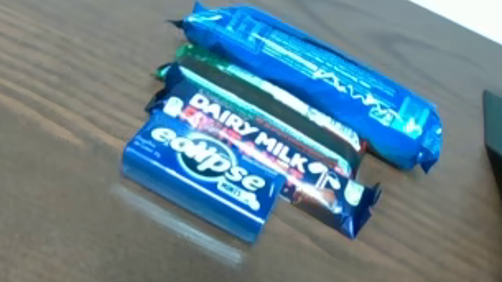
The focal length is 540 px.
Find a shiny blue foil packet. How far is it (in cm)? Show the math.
Pixel: (274, 50)
Edge pixels: (301, 100), (333, 47)
Apparent size = √((333 - 301)² + (100 - 47)²) = 62 px
Real size ≈ 3.8 cm
Distance = focal length · real size / apparent size = 540 · 3.8 / 62 = 33.1 cm
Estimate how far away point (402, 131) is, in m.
0.321
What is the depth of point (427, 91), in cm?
42.9
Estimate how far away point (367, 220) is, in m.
0.314
